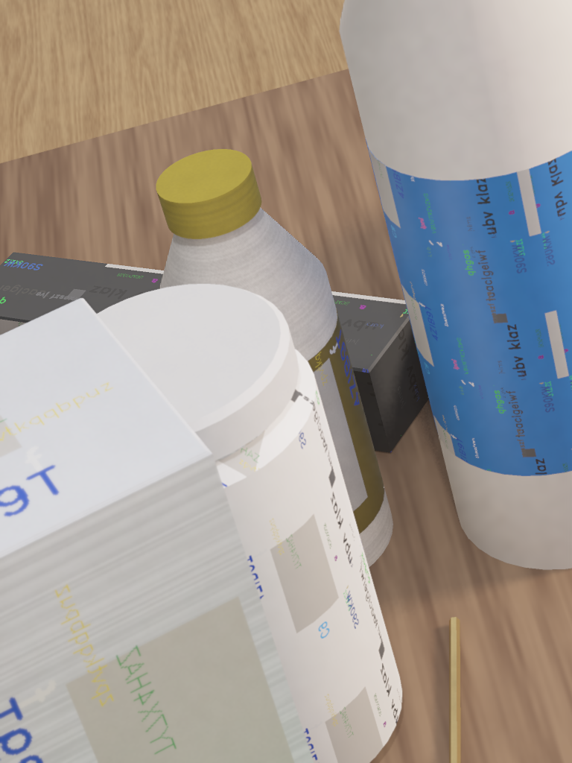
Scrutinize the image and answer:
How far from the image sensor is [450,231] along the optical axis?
598mm

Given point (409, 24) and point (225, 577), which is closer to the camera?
point (225, 577)

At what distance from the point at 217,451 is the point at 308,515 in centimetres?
3.9

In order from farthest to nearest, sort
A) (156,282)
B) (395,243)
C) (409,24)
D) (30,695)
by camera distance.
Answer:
1. (156,282)
2. (395,243)
3. (409,24)
4. (30,695)

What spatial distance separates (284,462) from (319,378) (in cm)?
10.2

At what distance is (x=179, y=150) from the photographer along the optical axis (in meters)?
0.953

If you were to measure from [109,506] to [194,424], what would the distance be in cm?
13.6

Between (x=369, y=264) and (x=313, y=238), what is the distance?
0.118 feet

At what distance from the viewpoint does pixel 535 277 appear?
60.2cm

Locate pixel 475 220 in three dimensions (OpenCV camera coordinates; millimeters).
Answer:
(54, -46, 592)

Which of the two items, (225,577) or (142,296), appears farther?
(142,296)

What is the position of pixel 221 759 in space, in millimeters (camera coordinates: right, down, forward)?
(-14, 80, 440)

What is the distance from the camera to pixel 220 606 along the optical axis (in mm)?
420

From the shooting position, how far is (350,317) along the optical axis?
2.443 ft

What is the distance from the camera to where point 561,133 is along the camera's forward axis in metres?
0.579

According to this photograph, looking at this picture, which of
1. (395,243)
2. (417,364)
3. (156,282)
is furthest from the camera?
(156,282)

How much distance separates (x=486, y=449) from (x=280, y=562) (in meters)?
0.113

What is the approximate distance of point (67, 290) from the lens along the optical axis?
2.642 ft

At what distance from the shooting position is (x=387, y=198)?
0.612m

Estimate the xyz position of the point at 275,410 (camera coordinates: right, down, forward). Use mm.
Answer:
(-3, 8, 546)

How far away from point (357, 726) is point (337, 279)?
272 millimetres

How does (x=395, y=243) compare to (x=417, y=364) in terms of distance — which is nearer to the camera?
(x=395, y=243)

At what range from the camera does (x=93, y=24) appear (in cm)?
311.6
